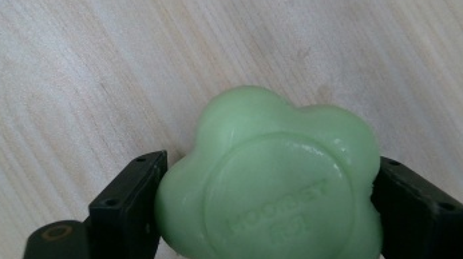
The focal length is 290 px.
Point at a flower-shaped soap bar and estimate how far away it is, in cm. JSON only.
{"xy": [266, 212], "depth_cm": 7.1}
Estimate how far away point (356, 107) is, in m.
0.11
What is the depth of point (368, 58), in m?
0.11
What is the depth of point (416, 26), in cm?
10.6
